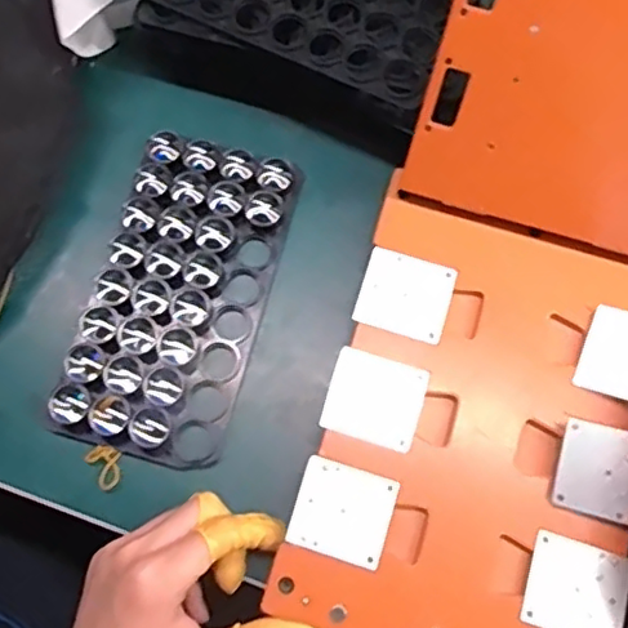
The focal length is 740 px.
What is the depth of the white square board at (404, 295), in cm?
40.6
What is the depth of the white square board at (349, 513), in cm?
37.5
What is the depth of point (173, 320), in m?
0.42
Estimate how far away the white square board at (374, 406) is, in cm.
38.9
